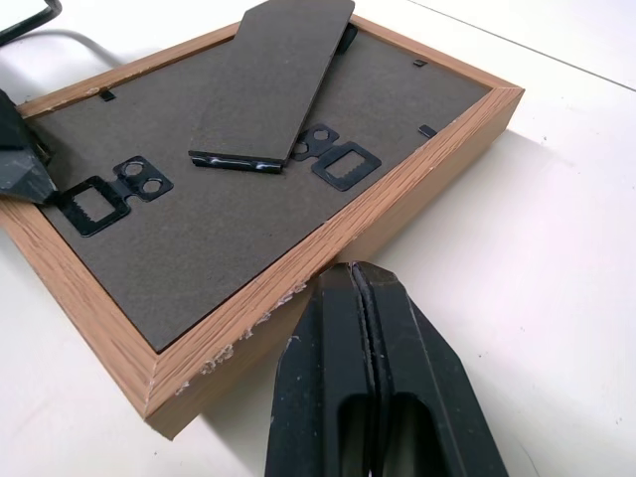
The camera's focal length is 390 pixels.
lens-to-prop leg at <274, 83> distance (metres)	0.141
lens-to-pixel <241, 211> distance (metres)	0.106
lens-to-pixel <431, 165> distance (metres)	0.122
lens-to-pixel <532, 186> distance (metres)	0.161
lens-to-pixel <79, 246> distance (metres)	0.097
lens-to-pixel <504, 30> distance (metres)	0.258
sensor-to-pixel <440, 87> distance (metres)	0.153
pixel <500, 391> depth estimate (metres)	0.109
